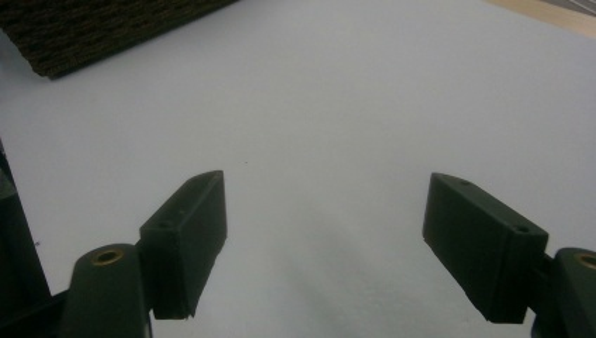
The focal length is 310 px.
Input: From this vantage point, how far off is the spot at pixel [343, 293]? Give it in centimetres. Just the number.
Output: 17.1
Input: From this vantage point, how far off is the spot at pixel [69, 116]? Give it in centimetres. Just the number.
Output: 27.6
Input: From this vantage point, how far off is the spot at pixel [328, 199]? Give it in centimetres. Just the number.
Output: 20.8
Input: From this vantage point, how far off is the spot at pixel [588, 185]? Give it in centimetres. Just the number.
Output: 20.2
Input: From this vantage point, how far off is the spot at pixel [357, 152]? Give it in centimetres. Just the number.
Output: 23.1
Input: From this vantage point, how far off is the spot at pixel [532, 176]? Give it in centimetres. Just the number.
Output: 20.9
